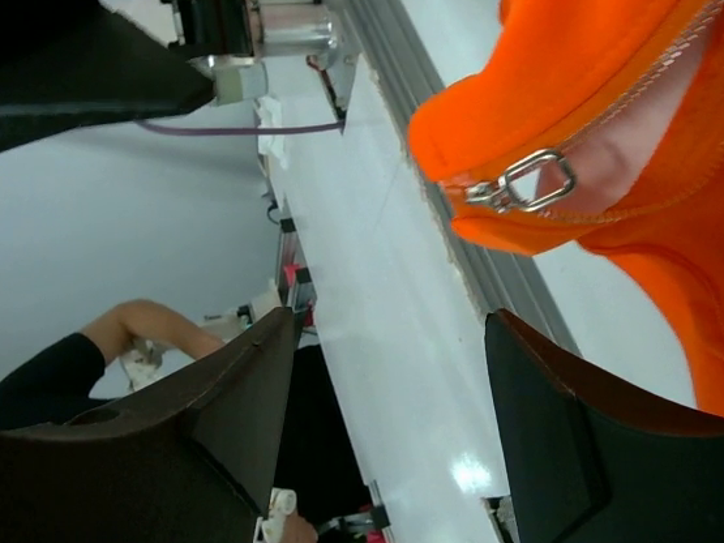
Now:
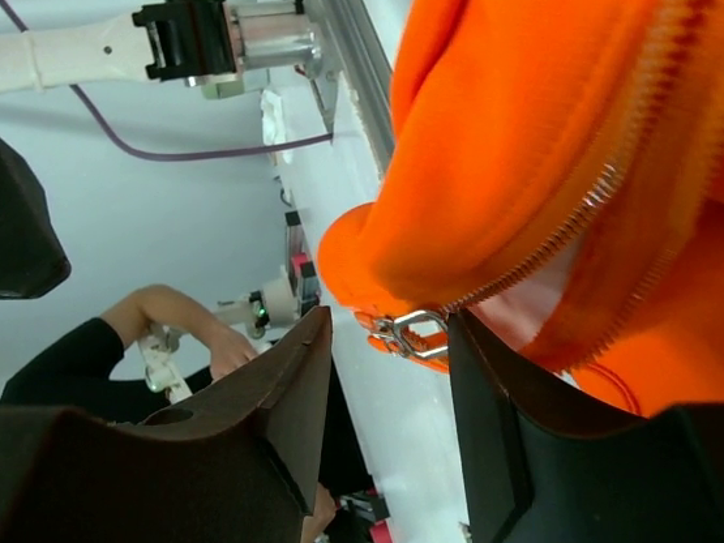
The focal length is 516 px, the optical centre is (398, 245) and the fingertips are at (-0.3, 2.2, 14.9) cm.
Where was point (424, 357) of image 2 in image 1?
[531, 210]
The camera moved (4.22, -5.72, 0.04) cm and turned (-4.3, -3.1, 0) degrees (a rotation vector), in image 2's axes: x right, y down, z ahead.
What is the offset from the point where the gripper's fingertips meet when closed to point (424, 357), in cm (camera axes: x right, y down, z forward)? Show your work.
Match in image 1: (531, 210)
Lens distortion: small
Corrected for the turn = (531, 210) rotated by (4.3, 3.1, 0) degrees = (562, 170)
Parallax in y = 170 - 357 = -187 px
Pixels from centre = 170 - 245 = -75 px
Depth = (focal length * move down - pixels from centre * move ahead) / parallax = (516 * (-5.72) - (-75) * 0.04) / (-187) = (-2951.52 - (-3)) / (-187) = -2948.52 / (-187) = 15.8 cm
Right of the camera = (x - centre x) * depth / focal length = (424 - 398) * 15.8 / 516 = 0.8 cm
Down from the camera = (y - centre y) * depth / focal length = (357 - 245) * 15.8 / 516 = 3.4 cm
Offset = (right, down, depth) - fingertips = (0.8, 3.4, 15.8) - (-0.3, 2.2, 14.9) = (1.1, 1.2, 0.9) cm
If I closed now, would that point be between the fingertips? maybe
